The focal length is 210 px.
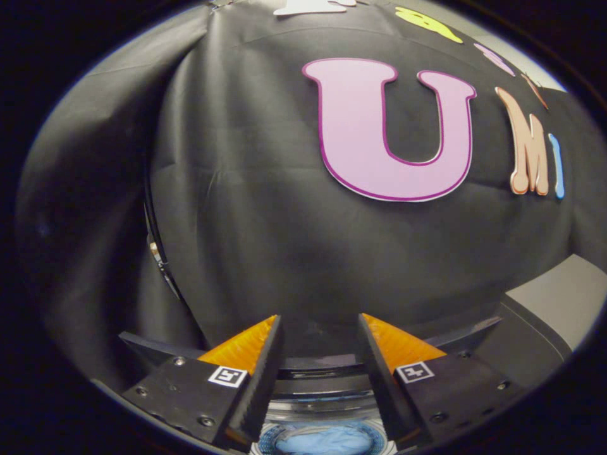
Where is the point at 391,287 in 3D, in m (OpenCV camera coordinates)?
(0.169, 0.133, 0.361)

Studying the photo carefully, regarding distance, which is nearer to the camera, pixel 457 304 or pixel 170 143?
pixel 170 143

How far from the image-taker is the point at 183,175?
0.844 feet

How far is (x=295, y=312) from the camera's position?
376 mm

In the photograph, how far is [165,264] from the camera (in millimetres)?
291

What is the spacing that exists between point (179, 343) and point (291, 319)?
0.23m

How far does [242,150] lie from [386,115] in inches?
9.24

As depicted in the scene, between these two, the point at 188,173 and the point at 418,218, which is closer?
the point at 188,173

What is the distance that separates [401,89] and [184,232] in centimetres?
43.3

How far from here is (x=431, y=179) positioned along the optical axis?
0.946ft

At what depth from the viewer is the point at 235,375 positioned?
0.200 ft

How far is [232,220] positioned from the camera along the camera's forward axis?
326mm

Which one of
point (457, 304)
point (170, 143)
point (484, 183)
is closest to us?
point (170, 143)

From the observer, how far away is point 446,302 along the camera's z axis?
365mm

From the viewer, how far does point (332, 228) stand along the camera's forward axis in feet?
1.10

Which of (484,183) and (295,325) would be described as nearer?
(484,183)

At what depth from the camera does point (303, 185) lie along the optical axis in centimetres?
31.8

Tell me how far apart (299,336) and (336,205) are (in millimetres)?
327

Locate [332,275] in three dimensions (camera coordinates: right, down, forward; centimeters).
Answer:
(5.1, 9.8, 35.8)

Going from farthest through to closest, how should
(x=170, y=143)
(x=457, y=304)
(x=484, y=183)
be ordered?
(x=457, y=304) → (x=484, y=183) → (x=170, y=143)

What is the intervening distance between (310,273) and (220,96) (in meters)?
0.39

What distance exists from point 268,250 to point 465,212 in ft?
1.22

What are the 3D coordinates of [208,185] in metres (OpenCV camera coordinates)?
(-0.150, -0.076, 0.298)
